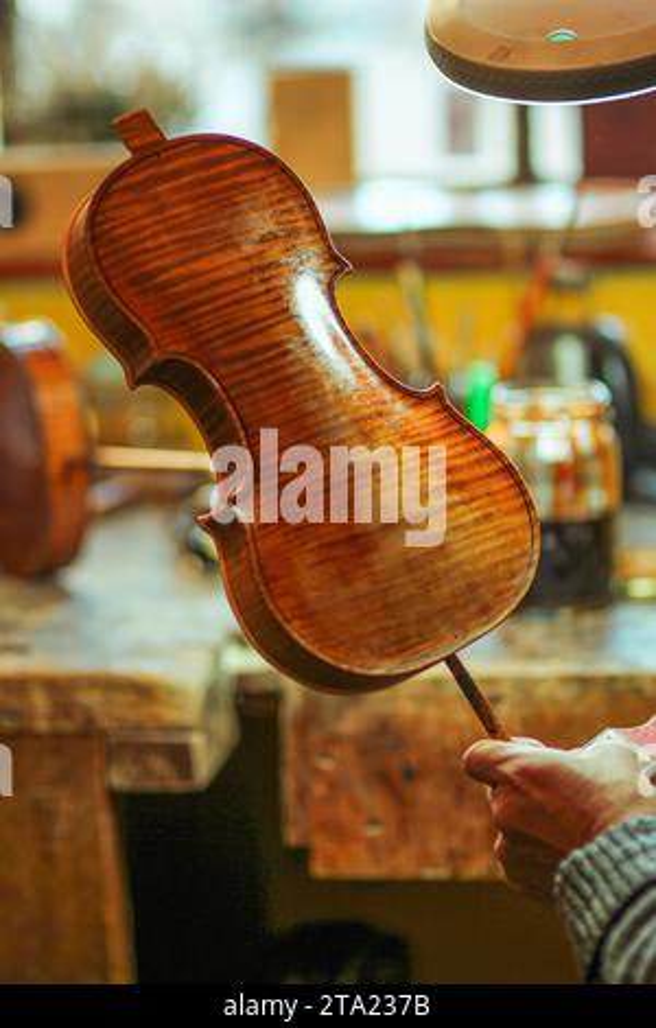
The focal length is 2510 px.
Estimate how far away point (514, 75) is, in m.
1.264
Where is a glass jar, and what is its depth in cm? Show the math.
Position in the image: (565, 484)
Opposite edges: (549, 386), (587, 604)
Span in the image = sqrt((587 - 549)^2 + (604 - 386)^2) = 221 px
True span: about 16.9 cm
Distance = focal length * true span / span in the image = 2510 * 16.9 / 221 = 191.9 cm
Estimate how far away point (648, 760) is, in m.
1.255
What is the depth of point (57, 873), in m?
1.868
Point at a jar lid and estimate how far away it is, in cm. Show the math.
Position in the image: (552, 401)
Opposite edges: (493, 401), (611, 401)
Span in the image = 611 - 493 = 118 px
True span: about 9.0 cm
Distance = focal length * true span / span in the image = 2510 * 9.0 / 118 = 191.4 cm
